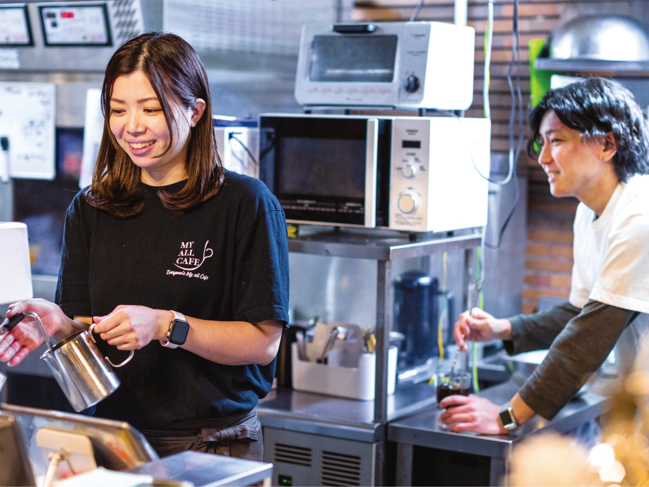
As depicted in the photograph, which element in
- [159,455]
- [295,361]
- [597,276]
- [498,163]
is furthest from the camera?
[498,163]

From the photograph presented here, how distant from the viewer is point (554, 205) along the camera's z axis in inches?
151

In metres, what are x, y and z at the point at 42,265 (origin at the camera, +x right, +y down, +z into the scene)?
(-1.23, 0.10, 3.49)

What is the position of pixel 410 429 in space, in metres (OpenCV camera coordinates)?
(0.25, 0.54, 2.34)

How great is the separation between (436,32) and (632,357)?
1.15m

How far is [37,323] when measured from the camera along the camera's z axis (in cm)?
143

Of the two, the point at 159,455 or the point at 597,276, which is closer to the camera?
the point at 159,455

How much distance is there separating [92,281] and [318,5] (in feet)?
8.12

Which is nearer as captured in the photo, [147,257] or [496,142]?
[147,257]

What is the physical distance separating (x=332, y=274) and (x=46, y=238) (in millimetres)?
1271

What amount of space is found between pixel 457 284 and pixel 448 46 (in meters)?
1.17

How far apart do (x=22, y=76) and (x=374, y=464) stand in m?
2.32

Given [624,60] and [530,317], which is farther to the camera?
[624,60]

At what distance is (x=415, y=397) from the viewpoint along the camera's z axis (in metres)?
2.68

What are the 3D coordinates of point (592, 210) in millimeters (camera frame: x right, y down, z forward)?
(779, -95, 2333)

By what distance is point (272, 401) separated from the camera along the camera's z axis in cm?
260

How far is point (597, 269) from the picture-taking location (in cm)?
231

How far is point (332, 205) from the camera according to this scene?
2.52 meters

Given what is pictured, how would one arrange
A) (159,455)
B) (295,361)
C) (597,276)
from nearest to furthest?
(159,455) < (597,276) < (295,361)

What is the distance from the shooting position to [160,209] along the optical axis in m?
1.61

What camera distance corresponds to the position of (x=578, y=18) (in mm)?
3276

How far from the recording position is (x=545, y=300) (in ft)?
11.4

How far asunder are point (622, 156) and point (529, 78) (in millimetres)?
1689
